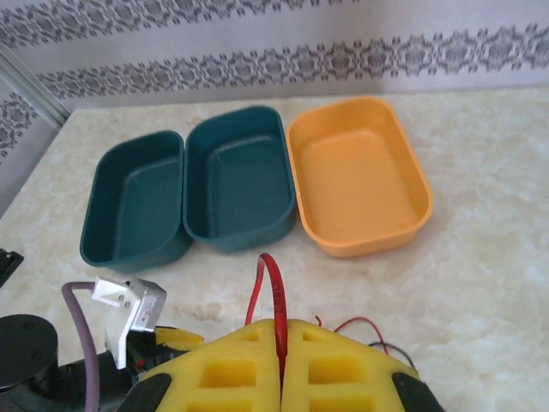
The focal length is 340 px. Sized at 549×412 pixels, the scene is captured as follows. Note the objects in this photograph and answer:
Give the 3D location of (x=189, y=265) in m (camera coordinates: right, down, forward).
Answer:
(-0.131, 0.086, 0.516)

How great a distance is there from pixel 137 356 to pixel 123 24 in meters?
0.563

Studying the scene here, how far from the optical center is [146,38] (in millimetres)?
610

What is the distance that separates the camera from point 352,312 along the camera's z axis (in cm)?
42.4

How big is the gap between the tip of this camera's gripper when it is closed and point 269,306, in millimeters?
371

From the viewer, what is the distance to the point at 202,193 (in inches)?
21.96

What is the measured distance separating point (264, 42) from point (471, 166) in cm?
38.6

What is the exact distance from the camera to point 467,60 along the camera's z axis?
1.720 ft

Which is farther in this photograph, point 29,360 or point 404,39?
point 404,39

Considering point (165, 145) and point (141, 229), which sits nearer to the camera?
point (141, 229)

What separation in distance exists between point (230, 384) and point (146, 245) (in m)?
0.520

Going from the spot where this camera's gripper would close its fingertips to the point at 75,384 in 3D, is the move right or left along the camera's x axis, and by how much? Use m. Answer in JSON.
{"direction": "left", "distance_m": 0.168}

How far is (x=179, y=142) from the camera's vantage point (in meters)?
0.587

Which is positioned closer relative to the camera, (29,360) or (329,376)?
(329,376)

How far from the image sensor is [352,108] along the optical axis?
53.2 cm

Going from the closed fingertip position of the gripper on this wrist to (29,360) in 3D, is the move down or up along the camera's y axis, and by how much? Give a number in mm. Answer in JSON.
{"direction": "down", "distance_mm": 70}

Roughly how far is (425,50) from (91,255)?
603mm

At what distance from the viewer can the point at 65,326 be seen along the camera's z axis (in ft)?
1.675

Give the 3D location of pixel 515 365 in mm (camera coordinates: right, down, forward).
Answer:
(256, 165, 355)

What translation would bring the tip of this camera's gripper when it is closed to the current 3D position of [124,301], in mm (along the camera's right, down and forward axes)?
(-142, 52, 223)

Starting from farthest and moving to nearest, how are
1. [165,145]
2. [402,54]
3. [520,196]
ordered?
1. [165,145]
2. [402,54]
3. [520,196]

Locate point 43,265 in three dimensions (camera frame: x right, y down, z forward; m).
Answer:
(-0.406, 0.098, 0.585)

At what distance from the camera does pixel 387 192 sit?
495 millimetres

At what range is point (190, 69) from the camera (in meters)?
0.653

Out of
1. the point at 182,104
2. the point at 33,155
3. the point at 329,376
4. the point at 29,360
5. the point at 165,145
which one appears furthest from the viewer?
the point at 33,155

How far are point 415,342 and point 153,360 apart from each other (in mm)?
288

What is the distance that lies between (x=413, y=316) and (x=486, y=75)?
1.344 feet
